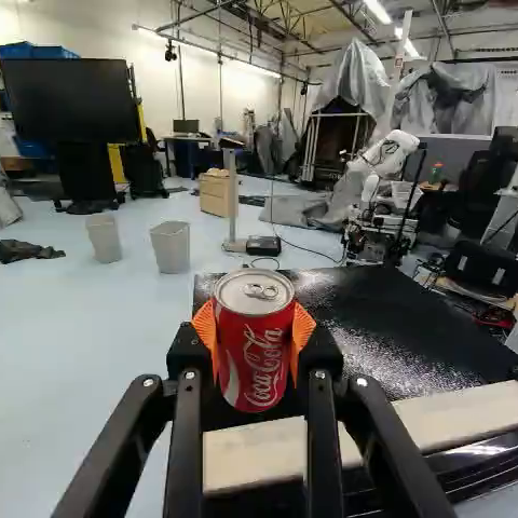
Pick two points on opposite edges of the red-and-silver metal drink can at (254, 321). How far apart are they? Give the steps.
Real span ~ 12.0 cm
Endpoints: (254, 269), (254, 411)
Span in the image = 411 - 269 = 142 px
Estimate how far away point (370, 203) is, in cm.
237.1
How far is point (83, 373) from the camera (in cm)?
124.8
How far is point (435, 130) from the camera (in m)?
3.43
